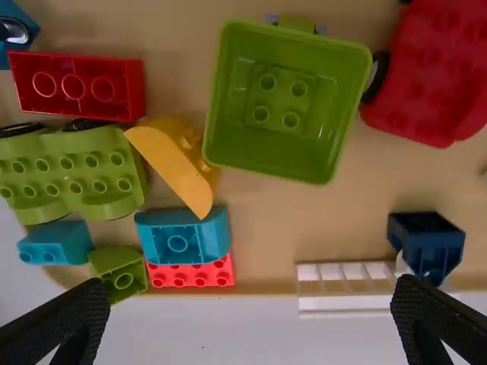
Operator: Are the gripper and the dark blue block at (x=426, y=243) aligned to within 50 millimeters? (yes/no)
Robot: no
Operator: Are my fingertips within 50 millimeters of the orange curved block at (x=179, y=163)? (yes/no)
Robot: no
Operator: How far ahead of the fingertips, along the approach axis, is the dark blue block at (x=426, y=243) in mm?
Robot: 69
